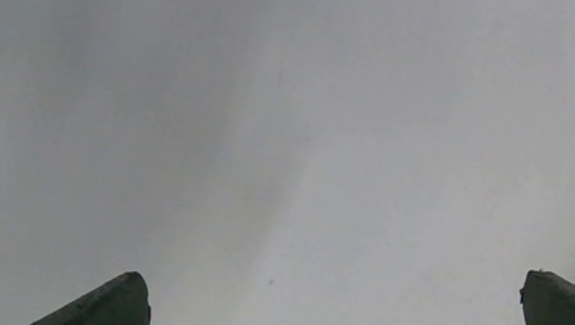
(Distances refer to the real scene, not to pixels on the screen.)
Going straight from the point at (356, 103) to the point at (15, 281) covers 12.0cm.
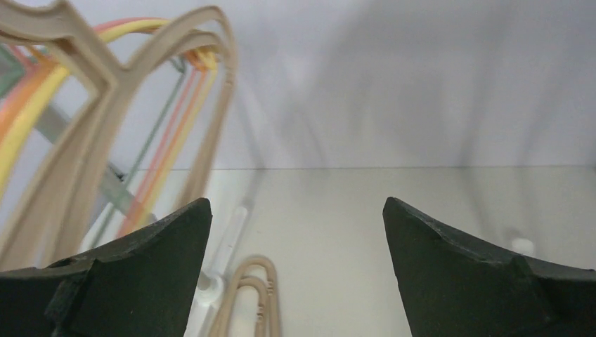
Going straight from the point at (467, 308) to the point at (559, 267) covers 2.3cm.
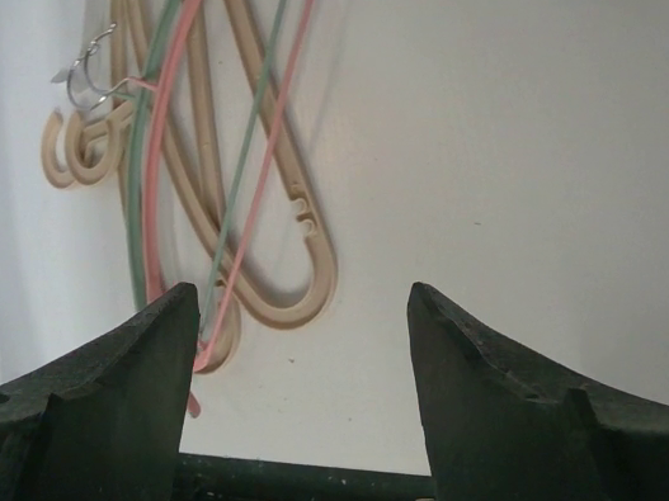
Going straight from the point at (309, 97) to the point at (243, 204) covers 8.9cm.
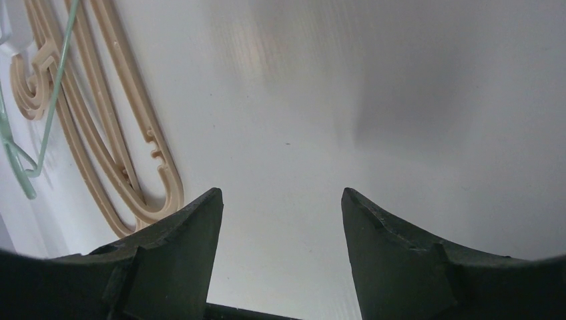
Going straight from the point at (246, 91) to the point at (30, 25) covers 30.5cm.
